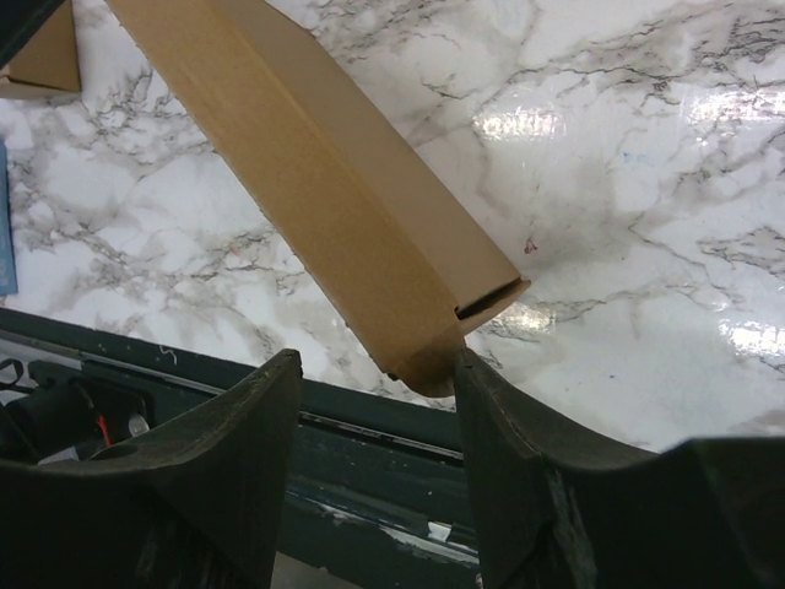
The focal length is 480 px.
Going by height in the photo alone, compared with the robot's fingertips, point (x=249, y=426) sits lower.
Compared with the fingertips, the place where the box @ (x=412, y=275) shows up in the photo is higher.
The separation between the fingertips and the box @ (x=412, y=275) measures 29mm.
